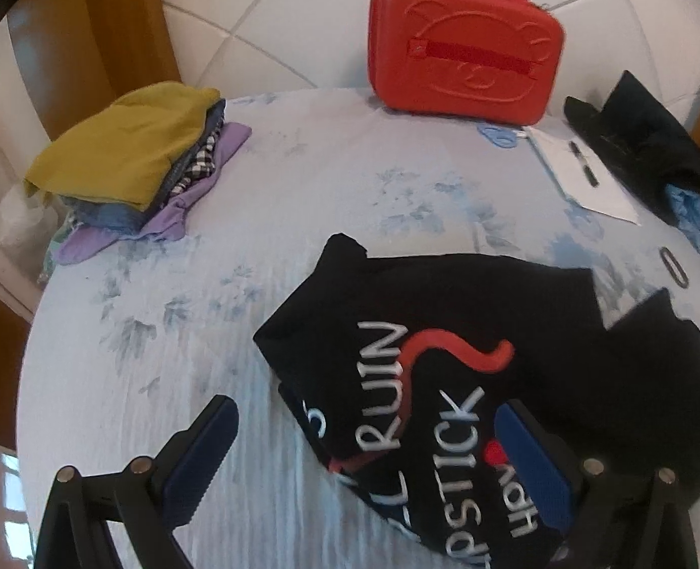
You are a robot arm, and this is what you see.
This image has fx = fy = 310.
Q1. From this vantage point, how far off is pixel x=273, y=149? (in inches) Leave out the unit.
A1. 15.3

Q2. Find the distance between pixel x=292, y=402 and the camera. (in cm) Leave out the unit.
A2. 19.7

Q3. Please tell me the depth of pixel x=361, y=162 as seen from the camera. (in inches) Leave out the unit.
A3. 14.2

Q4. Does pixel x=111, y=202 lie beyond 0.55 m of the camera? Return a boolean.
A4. false

